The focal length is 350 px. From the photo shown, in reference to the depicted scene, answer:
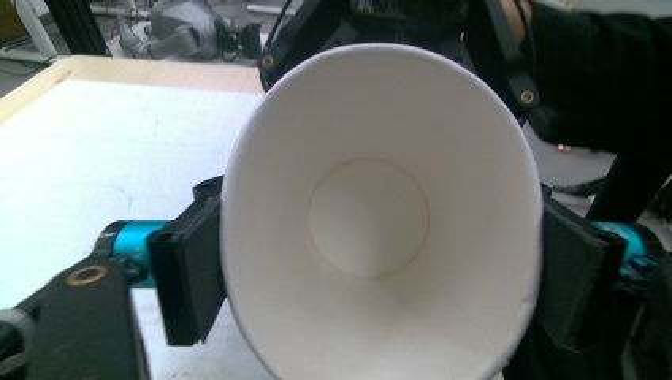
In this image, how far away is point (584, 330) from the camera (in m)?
0.065

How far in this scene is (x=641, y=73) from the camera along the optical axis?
278 mm

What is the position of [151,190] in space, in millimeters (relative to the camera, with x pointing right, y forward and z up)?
(-180, 334, -1)

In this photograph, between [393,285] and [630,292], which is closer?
[630,292]

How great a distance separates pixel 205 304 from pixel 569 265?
0.251 feet

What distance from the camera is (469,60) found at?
148mm

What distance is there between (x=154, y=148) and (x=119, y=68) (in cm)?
24.7

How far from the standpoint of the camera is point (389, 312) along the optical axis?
0.095 meters

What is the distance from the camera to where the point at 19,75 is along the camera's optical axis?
5.710ft

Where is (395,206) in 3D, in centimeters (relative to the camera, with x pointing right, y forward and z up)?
(1.8, 10.5, -0.5)

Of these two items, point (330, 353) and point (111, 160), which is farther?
point (111, 160)

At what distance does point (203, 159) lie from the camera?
372 mm

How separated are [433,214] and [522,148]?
3.1 centimetres

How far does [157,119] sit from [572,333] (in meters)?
0.458

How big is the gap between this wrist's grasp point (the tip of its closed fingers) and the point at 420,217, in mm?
18

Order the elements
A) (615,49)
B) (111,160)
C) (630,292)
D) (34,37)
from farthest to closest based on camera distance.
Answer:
1. (34,37)
2. (111,160)
3. (615,49)
4. (630,292)

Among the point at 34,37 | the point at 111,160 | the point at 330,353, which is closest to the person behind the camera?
the point at 330,353

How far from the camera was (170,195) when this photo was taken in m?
0.331

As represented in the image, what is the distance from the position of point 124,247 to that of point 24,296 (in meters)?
0.264

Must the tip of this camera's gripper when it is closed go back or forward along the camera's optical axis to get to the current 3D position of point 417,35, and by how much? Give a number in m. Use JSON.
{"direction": "forward", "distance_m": 0.041}

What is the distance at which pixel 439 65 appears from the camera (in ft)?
0.280

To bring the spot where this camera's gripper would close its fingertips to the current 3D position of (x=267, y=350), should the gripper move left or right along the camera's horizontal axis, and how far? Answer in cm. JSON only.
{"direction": "left", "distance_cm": 2.5}

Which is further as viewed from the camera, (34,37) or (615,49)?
(34,37)

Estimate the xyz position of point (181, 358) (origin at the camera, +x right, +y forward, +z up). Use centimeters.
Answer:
(-10.3, 22.6, -11.2)

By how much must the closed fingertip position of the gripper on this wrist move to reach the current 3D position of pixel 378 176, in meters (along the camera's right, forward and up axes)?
(0.003, -0.009, 0.011)

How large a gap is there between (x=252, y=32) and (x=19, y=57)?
1.242 metres

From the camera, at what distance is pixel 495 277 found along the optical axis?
0.084m
